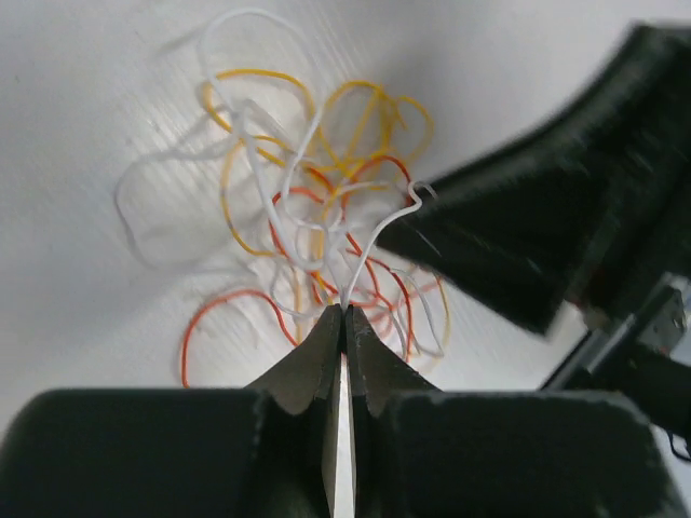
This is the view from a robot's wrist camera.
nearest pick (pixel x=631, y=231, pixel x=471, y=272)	pixel x=631, y=231
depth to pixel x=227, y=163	0.183 metres
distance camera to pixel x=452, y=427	0.031 metres
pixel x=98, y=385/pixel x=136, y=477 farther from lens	pixel x=98, y=385
